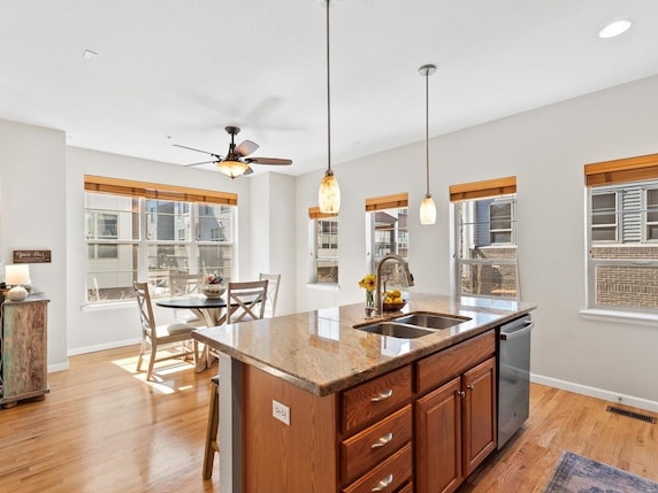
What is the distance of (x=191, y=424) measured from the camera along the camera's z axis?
8.73 feet

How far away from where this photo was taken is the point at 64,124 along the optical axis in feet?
12.1

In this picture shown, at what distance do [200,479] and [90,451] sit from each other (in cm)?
90

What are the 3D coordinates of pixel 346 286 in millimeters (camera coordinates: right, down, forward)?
(275, 624, 5281)

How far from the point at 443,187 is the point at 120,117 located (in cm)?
359

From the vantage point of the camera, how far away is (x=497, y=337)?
2.18 m

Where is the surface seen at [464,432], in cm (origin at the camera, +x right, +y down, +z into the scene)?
(72, 100, 182)

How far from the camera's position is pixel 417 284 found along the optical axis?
4.39 m

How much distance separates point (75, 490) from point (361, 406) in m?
1.87

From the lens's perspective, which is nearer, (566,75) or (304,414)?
(304,414)

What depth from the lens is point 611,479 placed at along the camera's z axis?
1994 mm

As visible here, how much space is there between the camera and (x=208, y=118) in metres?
3.57

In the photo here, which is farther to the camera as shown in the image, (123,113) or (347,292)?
(347,292)

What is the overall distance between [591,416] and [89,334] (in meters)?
5.57

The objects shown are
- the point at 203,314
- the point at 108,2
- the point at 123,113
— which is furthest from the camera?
the point at 203,314

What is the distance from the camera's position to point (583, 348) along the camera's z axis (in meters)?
3.14

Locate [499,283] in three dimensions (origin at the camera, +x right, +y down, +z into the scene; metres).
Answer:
(1.88, 0.41, 3.78)

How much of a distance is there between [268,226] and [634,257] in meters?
4.62

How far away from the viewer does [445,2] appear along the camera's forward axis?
1967mm

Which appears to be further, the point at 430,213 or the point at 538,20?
the point at 430,213

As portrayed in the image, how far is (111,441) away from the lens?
2.42 metres

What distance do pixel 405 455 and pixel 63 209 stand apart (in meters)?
4.31

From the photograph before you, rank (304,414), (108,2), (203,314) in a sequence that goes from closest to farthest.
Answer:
1. (304,414)
2. (108,2)
3. (203,314)
